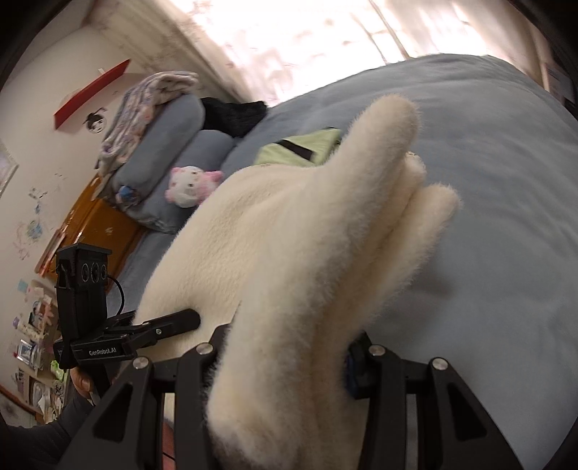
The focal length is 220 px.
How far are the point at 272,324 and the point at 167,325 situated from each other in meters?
0.11

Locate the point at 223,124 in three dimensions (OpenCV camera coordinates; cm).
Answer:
(-38.1, -70.8, 107.7)

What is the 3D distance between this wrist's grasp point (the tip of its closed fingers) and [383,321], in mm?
179

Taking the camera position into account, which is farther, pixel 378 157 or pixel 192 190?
pixel 192 190

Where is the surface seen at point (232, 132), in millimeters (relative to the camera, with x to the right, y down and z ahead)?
(-315, -633, 1056)

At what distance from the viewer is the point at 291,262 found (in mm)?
75

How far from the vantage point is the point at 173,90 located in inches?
29.84

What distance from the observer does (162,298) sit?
15.9 cm

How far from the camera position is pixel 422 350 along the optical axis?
206 millimetres

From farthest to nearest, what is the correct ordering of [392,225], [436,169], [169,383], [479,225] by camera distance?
[436,169] > [479,225] > [392,225] > [169,383]

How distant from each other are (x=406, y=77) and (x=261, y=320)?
93.9 cm

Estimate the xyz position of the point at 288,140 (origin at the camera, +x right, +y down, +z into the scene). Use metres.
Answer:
(-0.004, -0.327, 0.609)

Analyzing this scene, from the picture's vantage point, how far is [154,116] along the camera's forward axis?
0.76 metres

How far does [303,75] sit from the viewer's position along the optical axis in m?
0.96

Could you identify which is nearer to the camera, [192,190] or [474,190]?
[474,190]

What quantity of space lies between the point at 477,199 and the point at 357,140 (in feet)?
1.05

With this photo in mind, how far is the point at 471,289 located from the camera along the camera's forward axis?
0.20 m

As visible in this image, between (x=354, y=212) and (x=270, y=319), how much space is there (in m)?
0.05

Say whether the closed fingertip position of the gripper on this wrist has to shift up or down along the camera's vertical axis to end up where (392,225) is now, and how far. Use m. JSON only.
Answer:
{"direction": "up", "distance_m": 0.048}

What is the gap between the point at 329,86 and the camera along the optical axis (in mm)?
887

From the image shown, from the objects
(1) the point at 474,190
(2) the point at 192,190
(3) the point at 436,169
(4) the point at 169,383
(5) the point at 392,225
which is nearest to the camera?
(4) the point at 169,383

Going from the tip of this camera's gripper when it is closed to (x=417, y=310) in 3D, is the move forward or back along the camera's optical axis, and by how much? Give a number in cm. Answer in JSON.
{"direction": "forward", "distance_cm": 10.7}

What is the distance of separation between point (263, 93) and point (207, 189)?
830 millimetres

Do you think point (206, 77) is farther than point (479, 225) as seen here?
Yes

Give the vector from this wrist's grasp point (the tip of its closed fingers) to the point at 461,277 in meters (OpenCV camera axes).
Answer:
(0.220, 0.000, 0.092)

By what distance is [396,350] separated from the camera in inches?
8.75

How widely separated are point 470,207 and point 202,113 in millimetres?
1170
